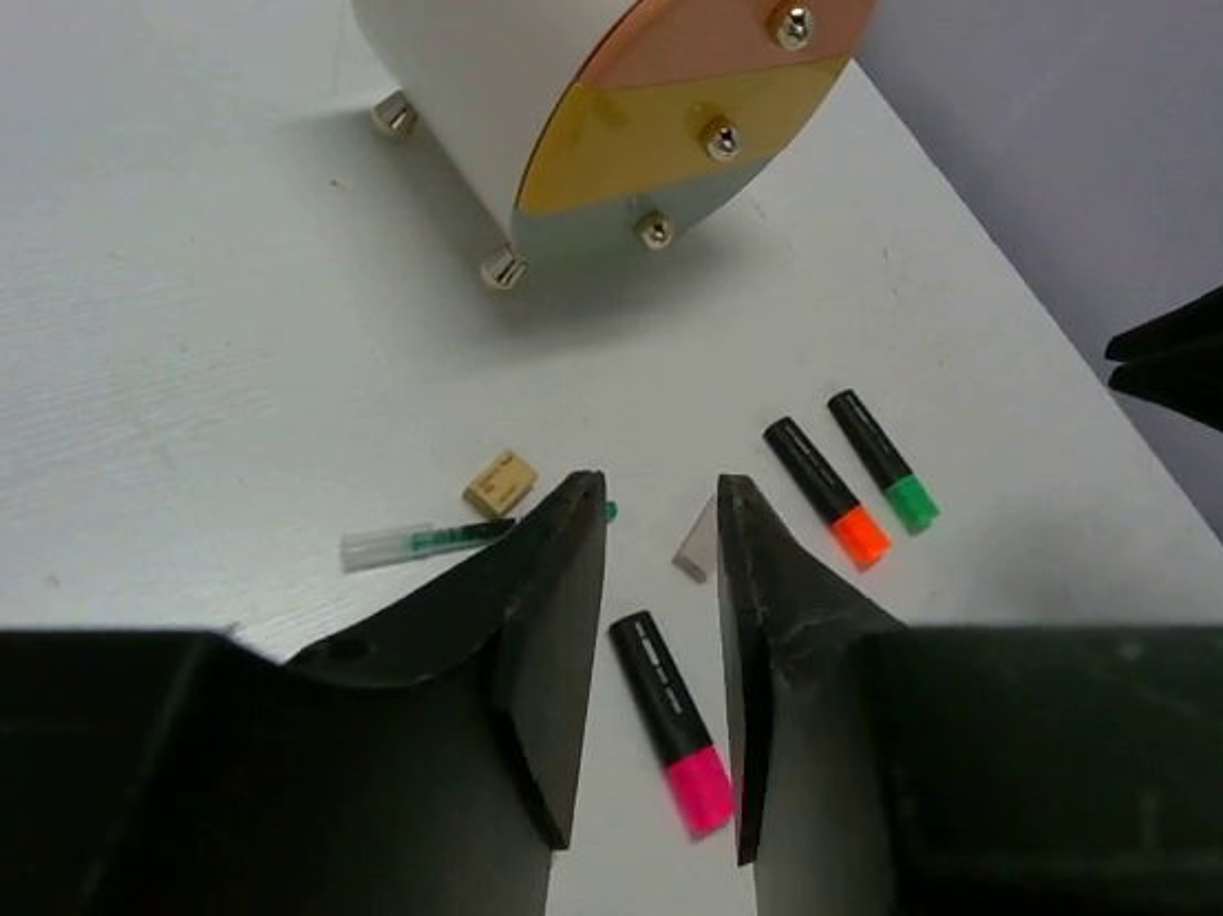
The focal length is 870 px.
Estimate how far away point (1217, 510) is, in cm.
76.9
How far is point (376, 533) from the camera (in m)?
0.405
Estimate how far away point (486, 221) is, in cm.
54.6
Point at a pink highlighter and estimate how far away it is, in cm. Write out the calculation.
Pixel: (698, 782)
Endpoints: (631, 614), (717, 829)
Size in the image = sqrt((717 - 631)^2 + (829 - 614)^2) = 232 px
Physical size ≈ 10.7 cm
Depth = focal length * physical size / size in the image = 870 * 10.7 / 232 = 40.1 cm
